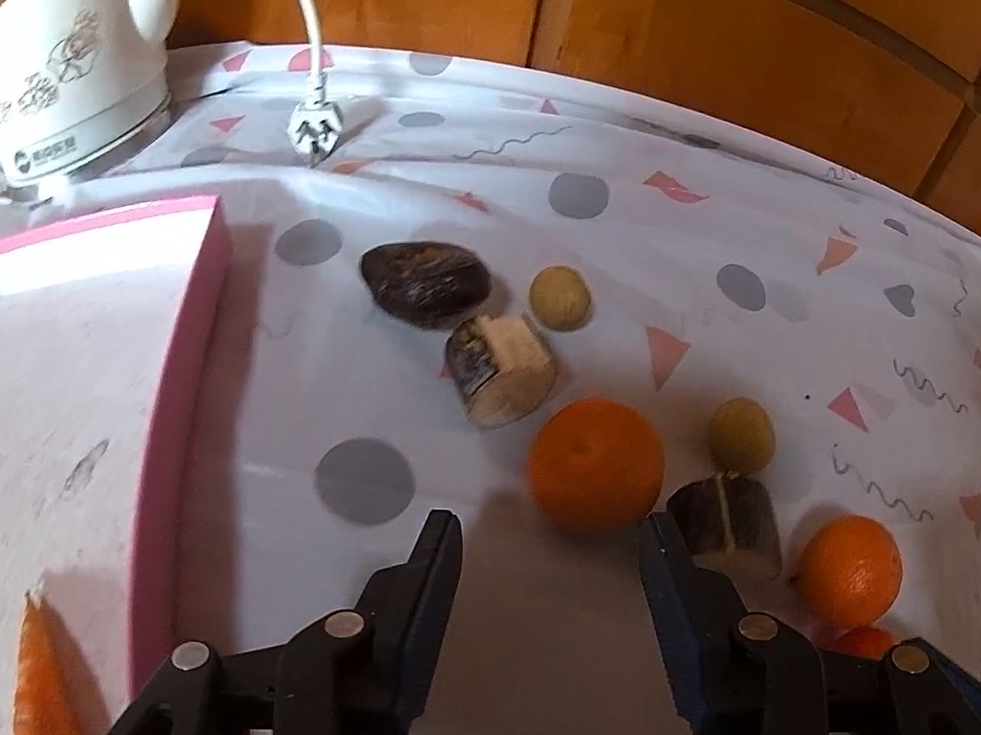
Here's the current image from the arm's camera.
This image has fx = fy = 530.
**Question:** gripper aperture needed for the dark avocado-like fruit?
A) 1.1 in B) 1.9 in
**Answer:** B)

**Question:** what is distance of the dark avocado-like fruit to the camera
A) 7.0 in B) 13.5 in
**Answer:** A)

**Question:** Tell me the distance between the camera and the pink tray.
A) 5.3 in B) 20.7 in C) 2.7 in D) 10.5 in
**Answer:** A)

